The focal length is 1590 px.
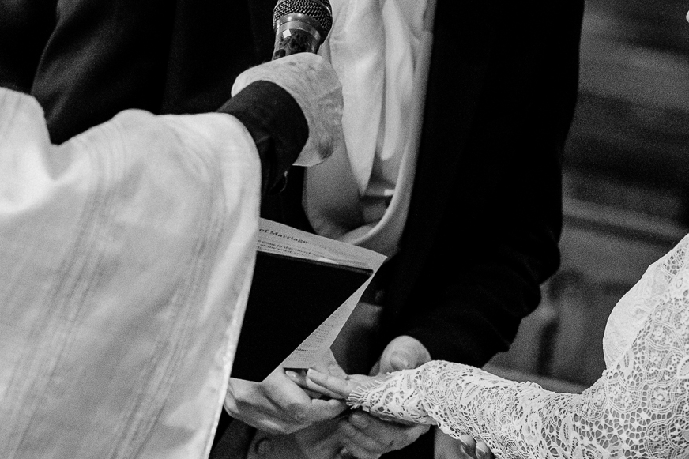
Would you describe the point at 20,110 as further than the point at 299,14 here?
No

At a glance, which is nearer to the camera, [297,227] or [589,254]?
[297,227]

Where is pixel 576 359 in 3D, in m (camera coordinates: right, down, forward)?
(0.71, 0.40, 4.89)

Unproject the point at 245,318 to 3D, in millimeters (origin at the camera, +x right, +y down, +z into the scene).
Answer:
(-134, 120, 2149)

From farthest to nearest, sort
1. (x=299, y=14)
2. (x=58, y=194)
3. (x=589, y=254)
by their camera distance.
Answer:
(x=589, y=254), (x=299, y=14), (x=58, y=194)

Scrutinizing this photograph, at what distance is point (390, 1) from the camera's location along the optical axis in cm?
268

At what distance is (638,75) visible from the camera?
517 cm

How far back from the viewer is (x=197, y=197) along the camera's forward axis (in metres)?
1.98

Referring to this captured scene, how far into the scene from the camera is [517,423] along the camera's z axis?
7.79 feet

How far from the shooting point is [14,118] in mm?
1902

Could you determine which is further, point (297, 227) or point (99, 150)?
point (297, 227)

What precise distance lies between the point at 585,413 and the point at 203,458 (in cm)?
60

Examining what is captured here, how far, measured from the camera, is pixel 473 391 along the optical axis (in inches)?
95.3

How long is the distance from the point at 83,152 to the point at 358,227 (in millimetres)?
773

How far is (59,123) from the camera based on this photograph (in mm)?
2507

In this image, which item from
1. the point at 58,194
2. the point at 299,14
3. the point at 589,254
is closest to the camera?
the point at 58,194

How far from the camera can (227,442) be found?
2521mm

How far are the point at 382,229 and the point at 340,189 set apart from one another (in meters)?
0.10

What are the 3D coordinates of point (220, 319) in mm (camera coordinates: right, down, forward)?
(-157, 114, 2014)

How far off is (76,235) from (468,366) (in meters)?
0.85

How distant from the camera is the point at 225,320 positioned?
6.62 ft

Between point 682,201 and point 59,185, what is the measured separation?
351 centimetres

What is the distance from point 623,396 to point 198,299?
643mm
